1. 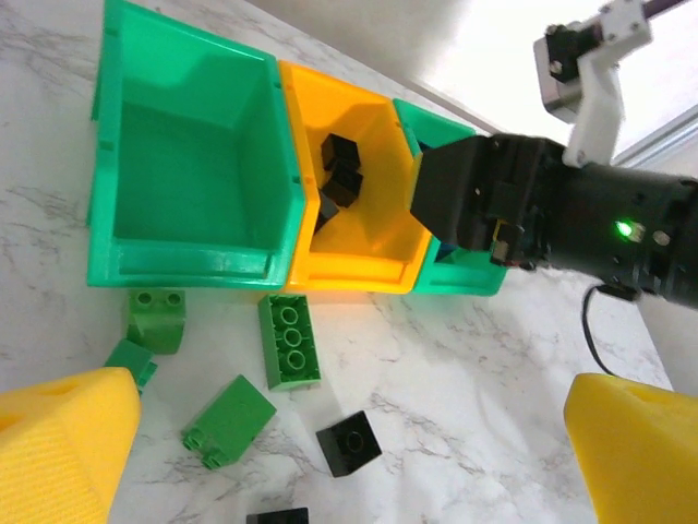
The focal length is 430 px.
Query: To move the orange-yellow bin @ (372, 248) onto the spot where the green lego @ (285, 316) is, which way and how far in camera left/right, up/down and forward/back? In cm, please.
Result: left by 6.9, down by 5.2, back by 9.3
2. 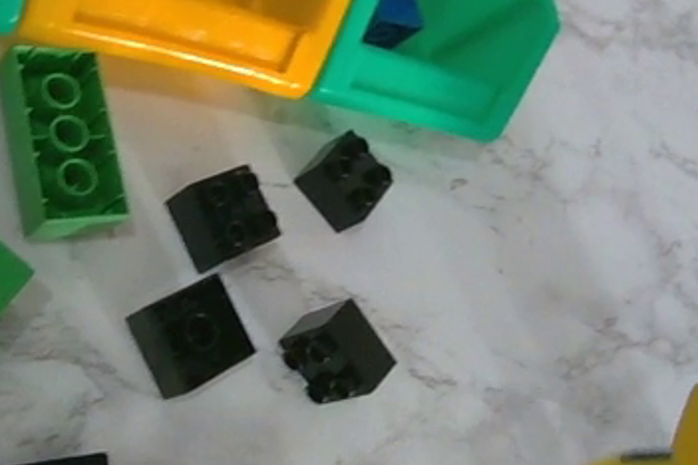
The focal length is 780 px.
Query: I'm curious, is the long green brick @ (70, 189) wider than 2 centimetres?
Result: Yes
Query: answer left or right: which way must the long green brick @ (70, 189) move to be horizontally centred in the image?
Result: right
